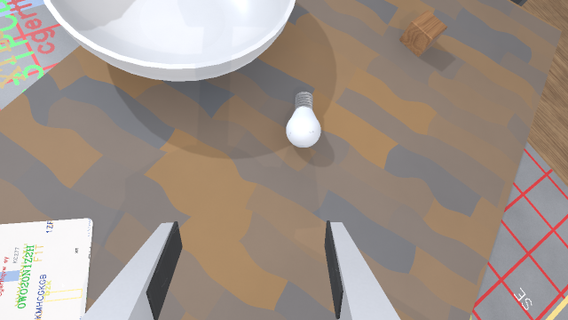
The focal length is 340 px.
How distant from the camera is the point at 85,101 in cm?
21.5

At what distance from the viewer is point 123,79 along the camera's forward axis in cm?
22.5

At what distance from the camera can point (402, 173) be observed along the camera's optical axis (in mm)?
234

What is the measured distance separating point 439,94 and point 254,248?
0.607 feet

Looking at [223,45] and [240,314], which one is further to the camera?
[223,45]

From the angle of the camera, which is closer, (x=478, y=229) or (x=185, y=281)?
(x=185, y=281)

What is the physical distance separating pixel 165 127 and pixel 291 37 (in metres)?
0.12

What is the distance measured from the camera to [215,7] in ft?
0.84

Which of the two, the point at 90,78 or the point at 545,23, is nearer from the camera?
the point at 90,78

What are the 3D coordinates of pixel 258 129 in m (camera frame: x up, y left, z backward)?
(0.021, 0.017, -0.228)

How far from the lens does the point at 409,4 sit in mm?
298

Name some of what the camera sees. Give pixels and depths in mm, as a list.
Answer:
- card (44, 269): 177 mm
- bulb (303, 123): 210 mm
- cube (422, 33): 259 mm

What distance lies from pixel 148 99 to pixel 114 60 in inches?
1.74

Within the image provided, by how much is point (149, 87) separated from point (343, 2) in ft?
0.57

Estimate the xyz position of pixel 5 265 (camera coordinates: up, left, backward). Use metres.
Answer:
(-0.054, 0.143, -0.175)

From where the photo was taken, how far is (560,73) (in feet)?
4.52

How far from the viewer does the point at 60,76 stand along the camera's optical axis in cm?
21.9

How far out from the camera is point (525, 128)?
26.7 centimetres
